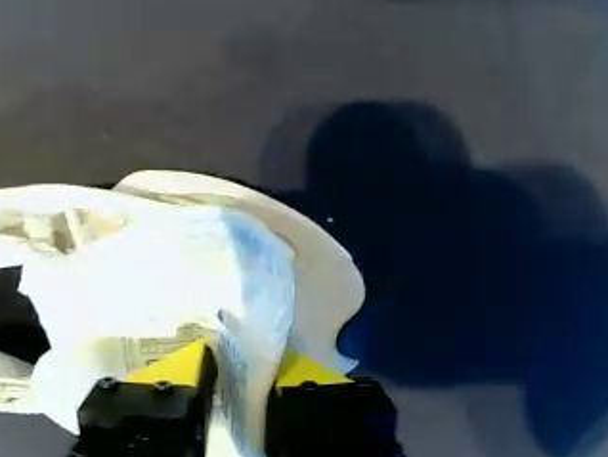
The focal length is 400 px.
The distance from the camera to the point at x=377, y=167 is 17 cm.
In camera coordinates, the point at x=394, y=343 has a depth of 18 cm.
The camera sees the point at x=33, y=178 at a depth of 18 cm.
From the lens, the point at x=459, y=312 is about 18 cm away.
The point at x=469, y=81 lies at roughly 17 cm from the camera.
The direct distance between the point at x=469, y=81 and the point at x=377, y=167 works out to 6 cm.
From where the picture was taken, the point at x=475, y=18 is about 16 cm away.
